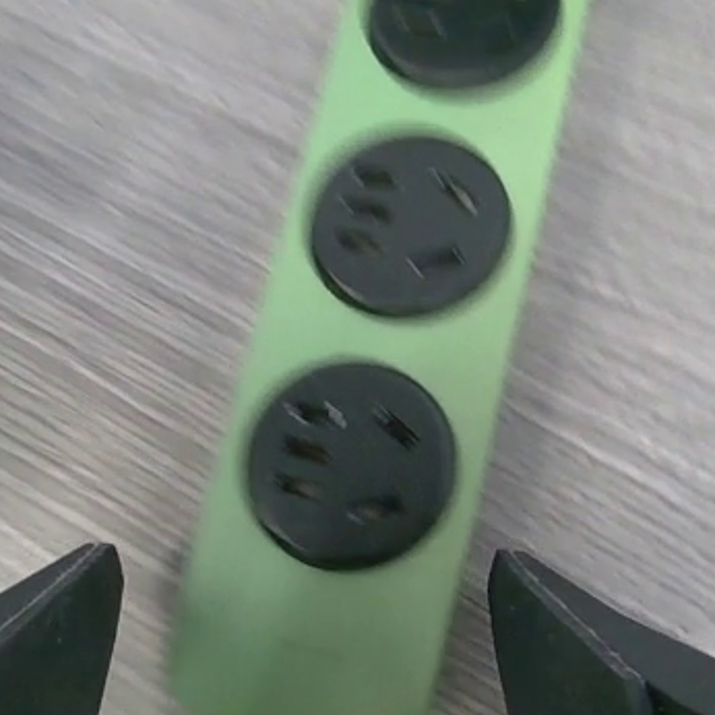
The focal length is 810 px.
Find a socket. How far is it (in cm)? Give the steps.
Position in the image: (410, 224)
Opposite edges: (313, 227), (509, 227)
Apparent span = 509 − 313 = 196 px
Real span ≈ 3.4 cm
Depth = focal length × real span ÷ apparent span = 810 × 3.4 ÷ 196 = 14.1 cm
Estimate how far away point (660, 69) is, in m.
0.176
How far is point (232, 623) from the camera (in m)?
0.137
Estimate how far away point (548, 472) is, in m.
0.163
